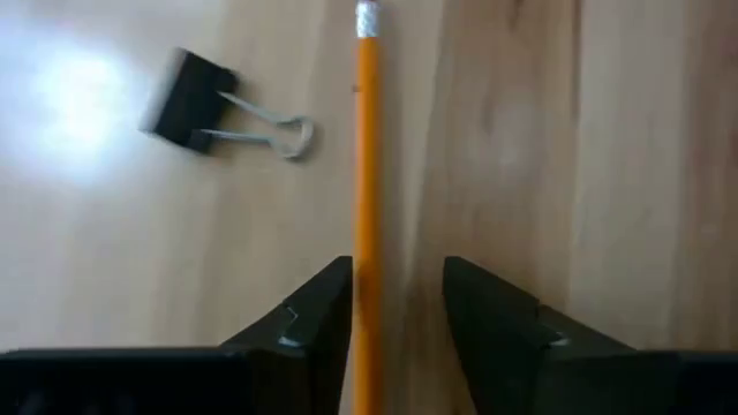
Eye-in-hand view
### If the image were mirrored left-to-right, which side would the orange pencil at (x=368, y=127) be on relative to the black binder clip at (x=203, y=103), right or left?
Left.

### If a conveyor moved the black binder clip at (x=203, y=103) sideways until it reached the gripper, would it carry the black binder clip at (x=203, y=103) left or right in the camera image?
Right.

